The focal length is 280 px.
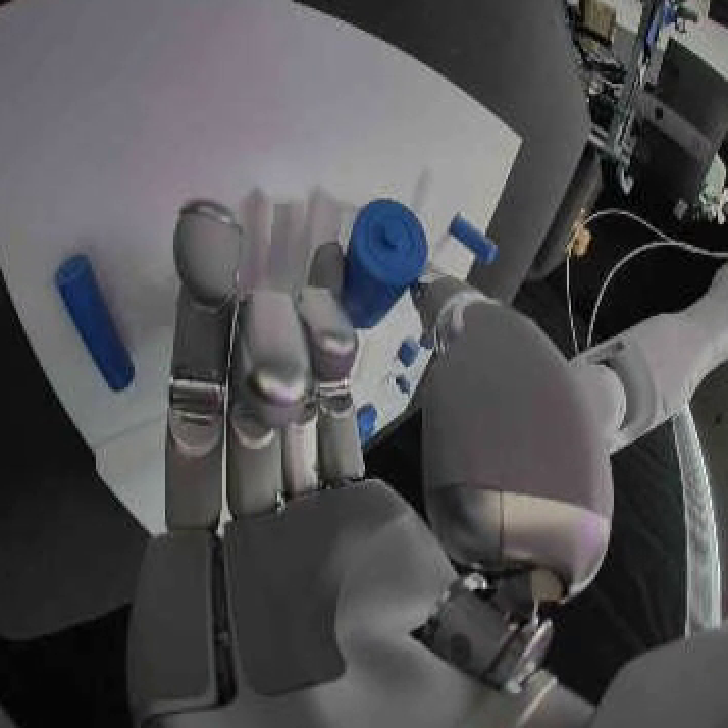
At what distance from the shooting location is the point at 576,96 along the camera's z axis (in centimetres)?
26.0

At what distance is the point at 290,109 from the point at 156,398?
136 mm

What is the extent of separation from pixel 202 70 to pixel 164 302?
0.260ft

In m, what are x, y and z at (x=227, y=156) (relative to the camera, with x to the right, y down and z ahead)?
(-0.054, -0.063, 0.086)

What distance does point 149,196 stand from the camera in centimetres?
7.4

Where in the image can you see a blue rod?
[92,321]

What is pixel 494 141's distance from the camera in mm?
192

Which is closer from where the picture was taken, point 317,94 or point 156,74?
point 156,74

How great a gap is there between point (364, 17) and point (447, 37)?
0.209ft

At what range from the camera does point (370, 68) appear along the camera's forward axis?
0.097m

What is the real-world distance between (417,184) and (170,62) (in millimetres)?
149

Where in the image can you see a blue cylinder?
(380, 264)

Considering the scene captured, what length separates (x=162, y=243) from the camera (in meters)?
0.088

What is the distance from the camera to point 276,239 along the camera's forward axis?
123 millimetres

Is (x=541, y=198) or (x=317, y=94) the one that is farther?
(x=541, y=198)

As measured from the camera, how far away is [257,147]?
0.091m

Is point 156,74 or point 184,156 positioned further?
point 184,156

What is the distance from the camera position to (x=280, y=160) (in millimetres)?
101

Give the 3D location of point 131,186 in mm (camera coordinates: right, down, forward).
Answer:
(-83, -48, 68)
